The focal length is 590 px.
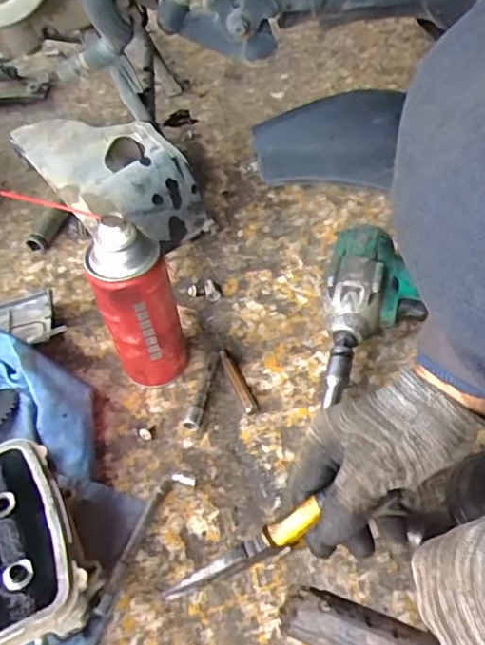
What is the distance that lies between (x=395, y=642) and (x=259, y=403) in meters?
0.217

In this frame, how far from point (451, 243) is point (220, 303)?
1.461 feet

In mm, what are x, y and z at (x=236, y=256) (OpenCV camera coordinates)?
(-7, -72, 643)

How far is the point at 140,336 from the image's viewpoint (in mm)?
478

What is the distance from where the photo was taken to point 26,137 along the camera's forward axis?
0.693 meters

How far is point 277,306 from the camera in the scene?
594 mm

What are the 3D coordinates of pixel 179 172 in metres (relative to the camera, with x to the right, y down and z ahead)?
(-0.065, -0.155, 0.602)

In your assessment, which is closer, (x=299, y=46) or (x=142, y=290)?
(x=142, y=290)

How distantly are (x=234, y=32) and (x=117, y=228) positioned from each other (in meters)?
0.205

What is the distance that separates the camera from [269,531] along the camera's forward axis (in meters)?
0.371

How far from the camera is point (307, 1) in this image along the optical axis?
0.486 metres

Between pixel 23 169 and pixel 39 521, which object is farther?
pixel 23 169

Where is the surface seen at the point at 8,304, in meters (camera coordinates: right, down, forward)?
(-0.236, -0.019, 0.601)

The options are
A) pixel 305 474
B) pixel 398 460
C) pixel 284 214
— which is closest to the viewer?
pixel 398 460

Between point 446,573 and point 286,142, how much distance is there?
51.2 centimetres

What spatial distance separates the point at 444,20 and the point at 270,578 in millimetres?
507

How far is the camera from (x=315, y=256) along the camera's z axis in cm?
63.7

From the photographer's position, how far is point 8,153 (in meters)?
0.786

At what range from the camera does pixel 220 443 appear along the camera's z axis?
0.505 metres

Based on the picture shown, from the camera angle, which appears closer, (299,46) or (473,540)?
(473,540)

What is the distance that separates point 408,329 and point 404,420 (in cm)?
23.2

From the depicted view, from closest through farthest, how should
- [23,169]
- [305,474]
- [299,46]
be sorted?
1. [305,474]
2. [23,169]
3. [299,46]

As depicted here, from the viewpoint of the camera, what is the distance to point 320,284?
60.9 centimetres
